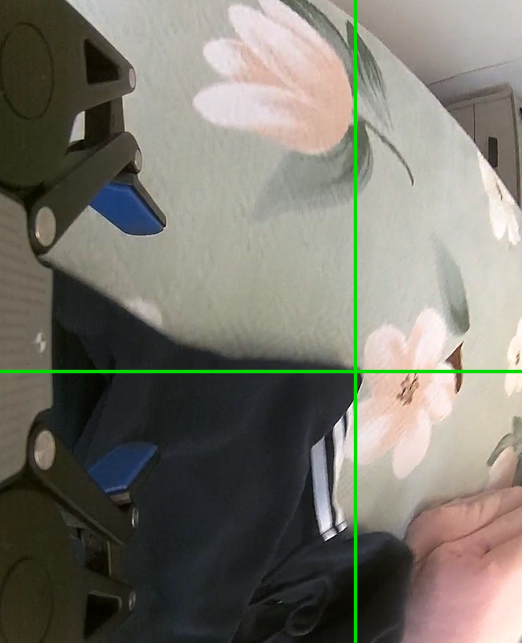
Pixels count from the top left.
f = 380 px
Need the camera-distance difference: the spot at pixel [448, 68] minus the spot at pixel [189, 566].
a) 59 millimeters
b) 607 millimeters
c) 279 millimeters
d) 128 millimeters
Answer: b)
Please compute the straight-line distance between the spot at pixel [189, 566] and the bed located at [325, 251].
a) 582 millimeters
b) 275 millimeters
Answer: b)
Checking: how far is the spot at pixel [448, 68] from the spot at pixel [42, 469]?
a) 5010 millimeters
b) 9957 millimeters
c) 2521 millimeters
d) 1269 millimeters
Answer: d)
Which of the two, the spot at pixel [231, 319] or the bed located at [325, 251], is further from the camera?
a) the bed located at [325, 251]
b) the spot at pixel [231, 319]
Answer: a)
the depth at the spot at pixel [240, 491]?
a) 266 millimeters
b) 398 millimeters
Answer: a)
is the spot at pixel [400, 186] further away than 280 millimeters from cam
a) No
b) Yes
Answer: b)
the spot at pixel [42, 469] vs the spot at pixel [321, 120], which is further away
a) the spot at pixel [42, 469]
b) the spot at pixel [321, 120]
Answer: b)
